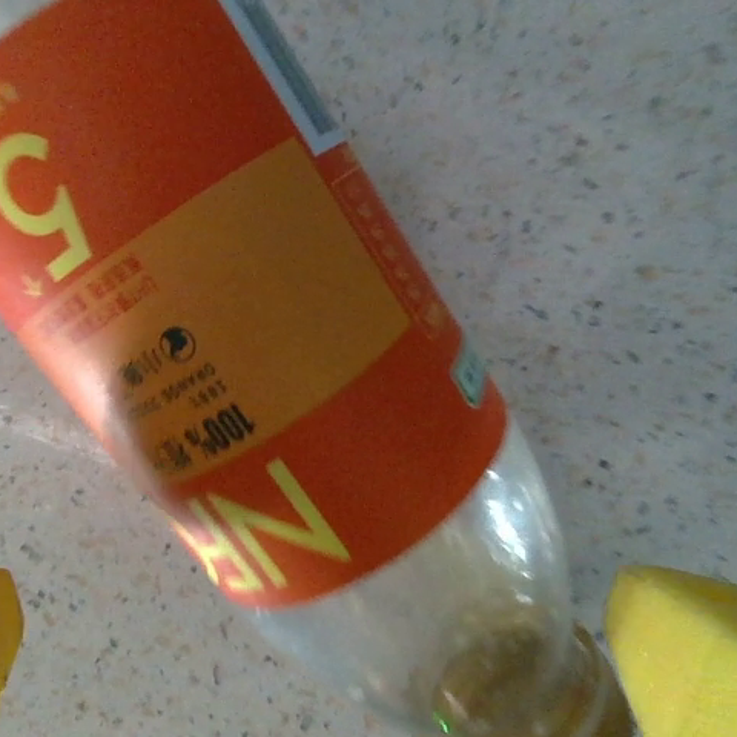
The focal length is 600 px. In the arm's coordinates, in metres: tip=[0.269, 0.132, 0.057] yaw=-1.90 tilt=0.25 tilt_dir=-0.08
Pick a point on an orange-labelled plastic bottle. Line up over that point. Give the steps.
Orange-labelled plastic bottle: at (208, 307)
Going straight down, the gripper lands at: (321, 483)
Gap right in the image ≈ -0.011 m
Gap up in the image ≈ 0.047 m
Image right, in the arm's axes = (cos(yaw), sin(yaw)) = (cos(-1.90), sin(-1.90)) = (-0.323, -0.946)
Image up, in the arm's axes = (-sin(yaw), cos(yaw)) = (0.946, -0.323)
Move = gap right * image right + gap up * image up = -0.011 * (-0.323, -0.946) + 0.047 * (0.946, -0.323) = (0.048, -0.005) m
Goal = tip + move = (0.269, 0.132) + (0.048, -0.005) = (0.317, 0.127) m
Distance to move = sqrt(0.048^2 + (-0.005)^2) = 0.048 m
Lined up to begin with (within 0.02 m)? 0.048 >= 0.02, so no
